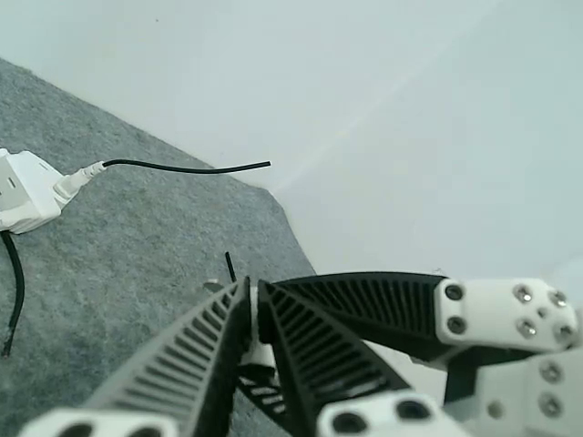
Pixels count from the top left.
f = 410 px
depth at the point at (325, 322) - 4.1 inches.
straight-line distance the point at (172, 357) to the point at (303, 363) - 1.2 inches.
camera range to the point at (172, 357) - 3.6 inches.
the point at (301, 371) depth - 3.6 inches.
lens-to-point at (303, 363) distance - 3.7 inches.
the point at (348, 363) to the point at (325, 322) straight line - 0.6 inches.
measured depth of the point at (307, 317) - 4.3 inches.
